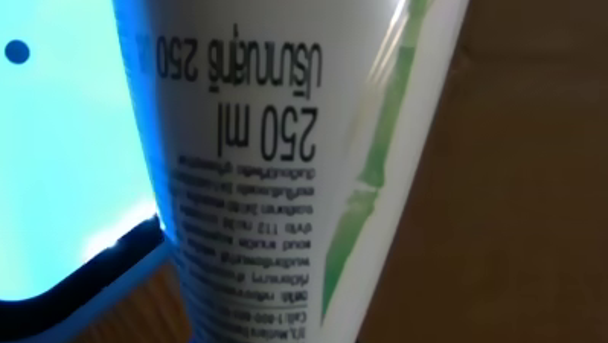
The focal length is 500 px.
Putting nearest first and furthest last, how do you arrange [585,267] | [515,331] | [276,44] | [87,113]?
[276,44] < [87,113] < [585,267] < [515,331]

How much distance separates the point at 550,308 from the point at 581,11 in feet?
0.430

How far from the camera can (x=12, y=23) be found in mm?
73

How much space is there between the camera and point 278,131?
0.056m

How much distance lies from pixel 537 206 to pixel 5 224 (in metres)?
0.186

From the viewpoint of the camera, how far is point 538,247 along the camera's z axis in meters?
0.210

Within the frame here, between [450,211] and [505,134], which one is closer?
[505,134]

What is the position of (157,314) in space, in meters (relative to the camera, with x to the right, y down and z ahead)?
(-0.063, 0.061, 0.212)

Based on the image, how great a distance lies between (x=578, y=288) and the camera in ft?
0.707

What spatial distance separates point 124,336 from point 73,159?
0.434 ft

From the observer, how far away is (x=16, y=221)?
0.080m

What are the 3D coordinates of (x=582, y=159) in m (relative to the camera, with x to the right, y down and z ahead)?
(0.101, -0.005, 0.185)

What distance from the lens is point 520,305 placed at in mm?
230

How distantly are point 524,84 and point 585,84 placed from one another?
0.019m

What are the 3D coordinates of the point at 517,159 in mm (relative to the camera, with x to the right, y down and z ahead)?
(80, -5, 191)

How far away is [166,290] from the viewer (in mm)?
217

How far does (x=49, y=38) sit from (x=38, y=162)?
0.068ft

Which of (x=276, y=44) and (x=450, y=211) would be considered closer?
(x=276, y=44)

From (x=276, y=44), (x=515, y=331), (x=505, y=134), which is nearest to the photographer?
(x=276, y=44)

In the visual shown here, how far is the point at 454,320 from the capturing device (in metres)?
0.246

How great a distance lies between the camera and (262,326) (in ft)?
0.202

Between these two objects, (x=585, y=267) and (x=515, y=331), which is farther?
(x=515, y=331)
